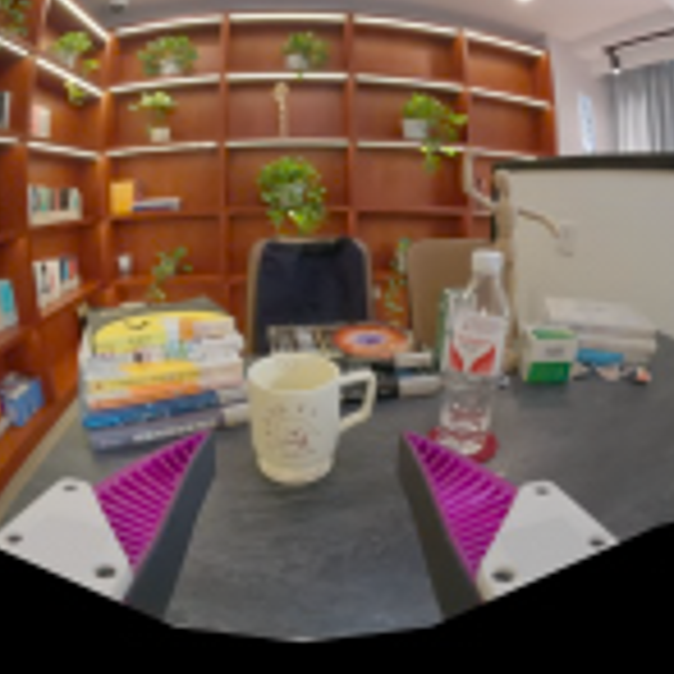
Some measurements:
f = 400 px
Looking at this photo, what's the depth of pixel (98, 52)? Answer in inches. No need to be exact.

It's 70 in away.

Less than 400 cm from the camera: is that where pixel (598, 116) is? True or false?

true

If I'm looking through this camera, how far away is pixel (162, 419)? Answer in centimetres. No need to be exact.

Around 44 cm.

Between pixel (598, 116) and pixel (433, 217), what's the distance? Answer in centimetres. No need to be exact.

About 177 cm.

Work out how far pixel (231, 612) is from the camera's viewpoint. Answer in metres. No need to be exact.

Its depth is about 0.24 m.

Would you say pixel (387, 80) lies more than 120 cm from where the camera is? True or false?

true

